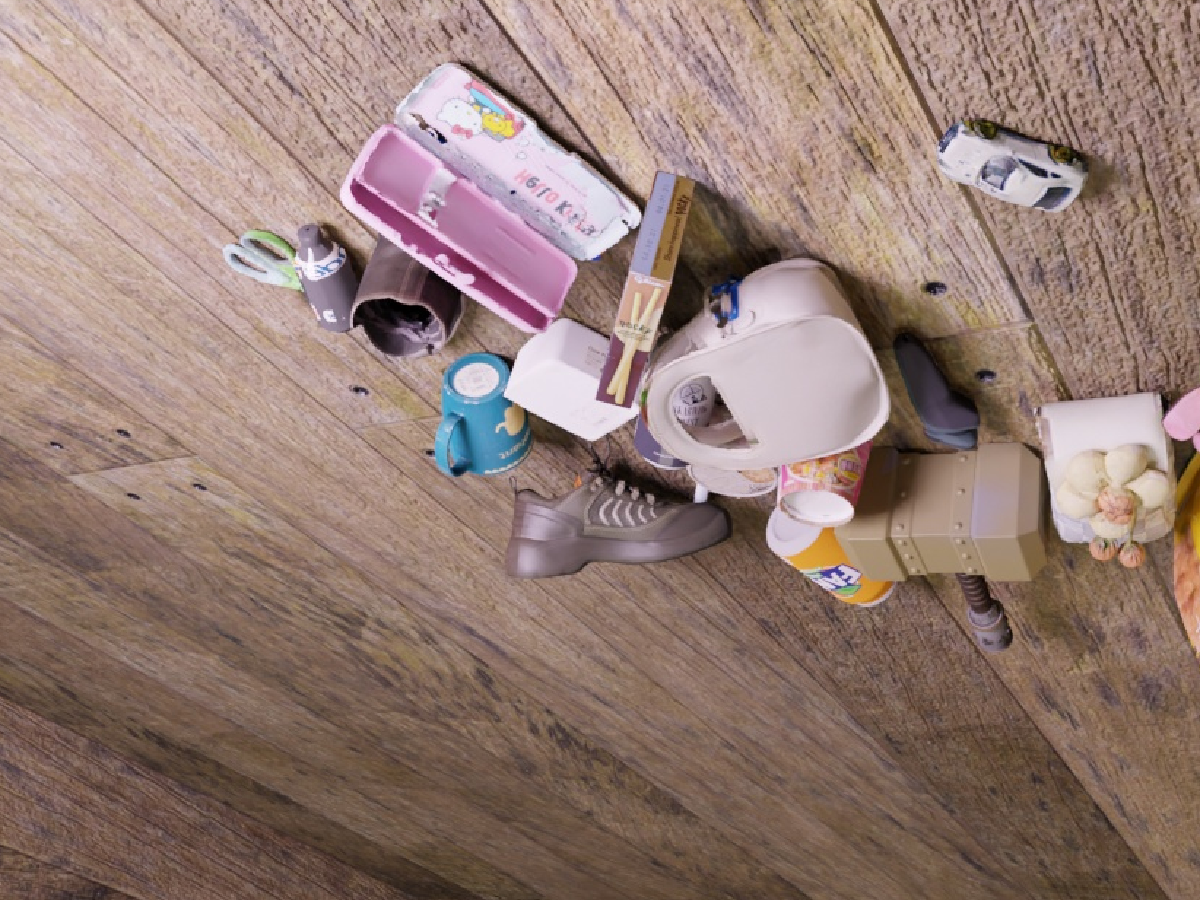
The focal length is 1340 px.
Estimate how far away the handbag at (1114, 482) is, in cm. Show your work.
Opposite edges: (1135, 393), (1134, 569)
Physical size across the line of sight ≈ 15.4 cm
Size in the image = √((1135 − 1134)² + (569 − 393)²) = 176 px
Depth = focal length × physical size ÷ size in the image = 1340 × 15.4 ÷ 176 = 117.2 cm
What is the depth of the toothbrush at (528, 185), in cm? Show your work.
Opposite edges: (405, 108), (602, 254)
Physical size across the line of sight ≈ 19.6 cm
Size in the image = √((602 − 405)² + (254 − 108)²) = 245 px
Depth = focal length × physical size ÷ size in the image = 1340 × 19.6 ÷ 245 = 107.2 cm
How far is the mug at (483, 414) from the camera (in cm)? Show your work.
Opposite edges: (484, 352), (484, 476)
Physical size across the line of sight ≈ 11.9 cm
Size in the image = 476 − 352 = 124 px
Depth = focal length × physical size ÷ size in the image = 1340 × 11.9 ÷ 124 = 128.6 cm
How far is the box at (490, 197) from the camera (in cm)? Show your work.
Opposite edges: (366, 141), (564, 301)
Physical size across the line of sight ≈ 19.7 cm
Size in the image = √((564 − 366)² + (301 − 141)²) = 255 px
Depth = focal length × physical size ÷ size in the image = 1340 × 19.7 ÷ 255 = 103.5 cm
